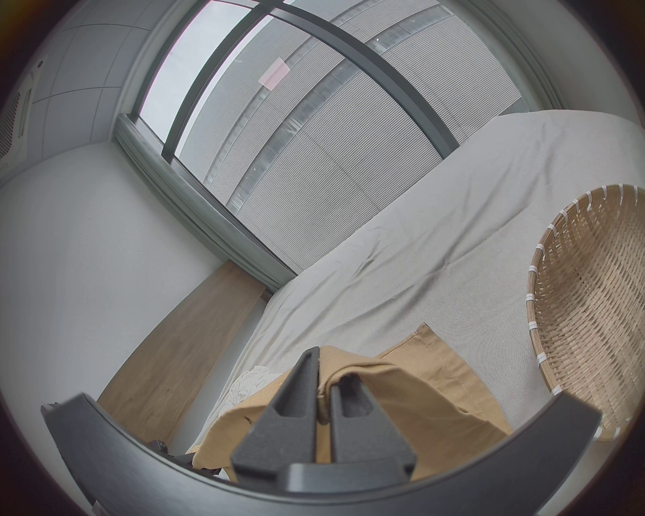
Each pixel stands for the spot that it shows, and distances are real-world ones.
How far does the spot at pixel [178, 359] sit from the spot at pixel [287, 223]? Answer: Around 108.3cm
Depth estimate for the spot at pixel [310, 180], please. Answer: Around 105.3cm
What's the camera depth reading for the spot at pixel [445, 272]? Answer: Around 30.1cm
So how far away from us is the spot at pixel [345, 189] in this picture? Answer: Around 103.7cm
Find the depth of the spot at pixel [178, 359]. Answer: Around 66.8cm
